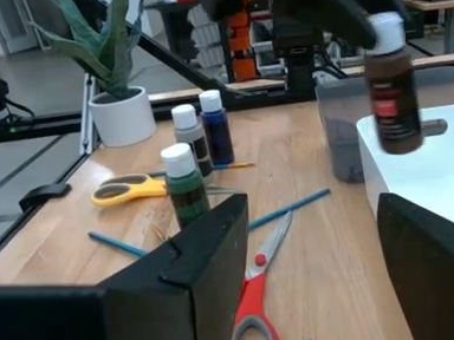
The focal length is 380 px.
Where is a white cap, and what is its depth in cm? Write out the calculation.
Position in the image: (387, 23)
Edge pixels: (386, 12), (386, 53)
Size in the image = 53 − 12 = 41 px
Physical size ≈ 2.7 cm
Depth = focal length × physical size / size in the image = 380 × 2.7 / 41 = 25.0 cm
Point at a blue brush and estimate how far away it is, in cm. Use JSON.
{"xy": [266, 217], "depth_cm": 39.2}
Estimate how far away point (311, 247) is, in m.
0.348
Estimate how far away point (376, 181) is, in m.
0.321
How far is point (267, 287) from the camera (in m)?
0.311
